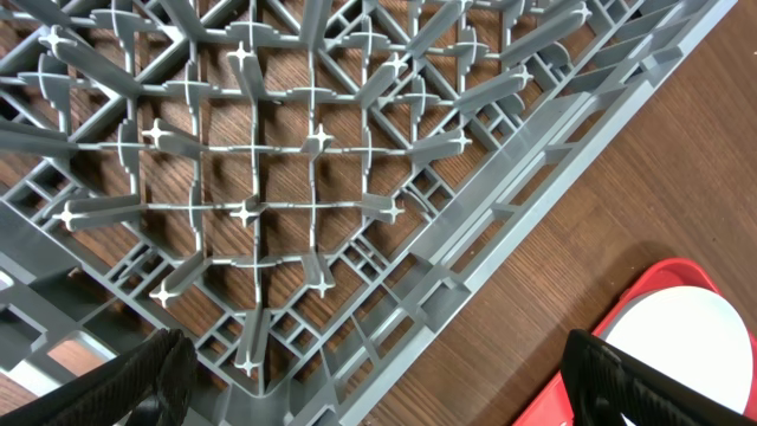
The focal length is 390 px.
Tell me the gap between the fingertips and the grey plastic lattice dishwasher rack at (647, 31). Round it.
Around 13 in to the grey plastic lattice dishwasher rack at (647, 31).
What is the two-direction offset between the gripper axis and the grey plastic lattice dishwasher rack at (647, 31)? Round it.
In the gripper's frame, pointing the fingers straight at the grey plastic lattice dishwasher rack at (647, 31) calls for a shift of 8 in to the right and 3 in up.
